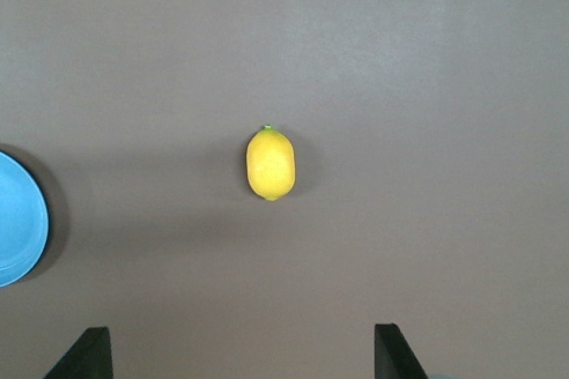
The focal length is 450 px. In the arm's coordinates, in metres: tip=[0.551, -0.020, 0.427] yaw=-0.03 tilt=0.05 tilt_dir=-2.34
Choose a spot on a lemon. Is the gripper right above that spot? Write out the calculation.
Lemon: pixel (272, 171)
Where the gripper would land: (272, 169)
Error right in the image ≈ 0.000 m
Error up in the image ≈ -0.002 m
Image right, in the arm's axes = (cos(yaw), sin(yaw)) = (cos(-0.03), sin(-0.03)) = (1.000, -0.030)
Image up, in the arm's axes = (-sin(yaw), cos(yaw)) = (0.030, 1.000)
Move = error right × image right + error up × image up = 0.000 × (1.000, -0.030) + (-0.002) × (0.030, 1.000) = (0.000, -0.002) m
Goal = tip + move = (0.551, -0.020) + (0.000, -0.002) = (0.551, -0.022) m
Distance to move = √(0.000² + (-0.002)²) = 0.002 m
Lined up (within 0.02 m)? 0.002 < 0.02, so yes
